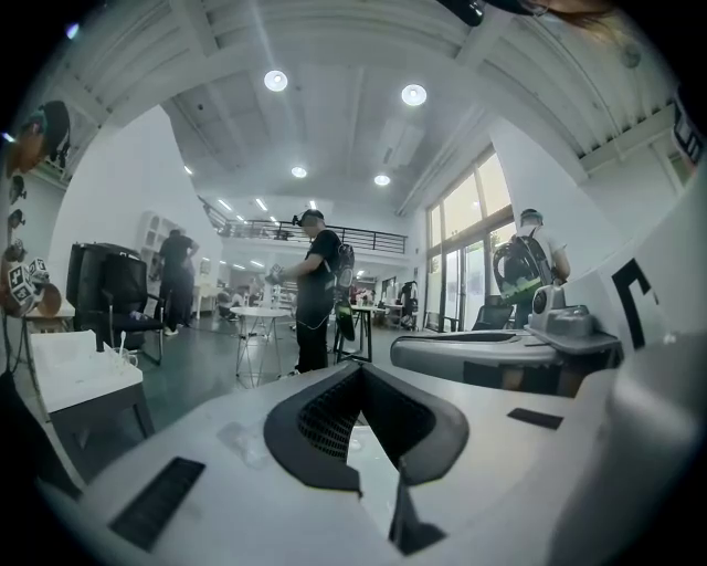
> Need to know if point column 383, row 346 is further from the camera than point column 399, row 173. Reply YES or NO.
NO.
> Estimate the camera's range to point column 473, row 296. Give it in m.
Maybe 3.26 m.
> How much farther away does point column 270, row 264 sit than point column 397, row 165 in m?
Approximately 1.15 m.
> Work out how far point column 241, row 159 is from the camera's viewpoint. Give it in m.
I'd estimate 4.65 m.
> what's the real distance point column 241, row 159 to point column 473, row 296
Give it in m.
My estimate is 8.60 m.
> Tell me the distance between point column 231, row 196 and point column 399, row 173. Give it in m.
7.50 m
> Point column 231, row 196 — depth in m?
6.27 m or so.
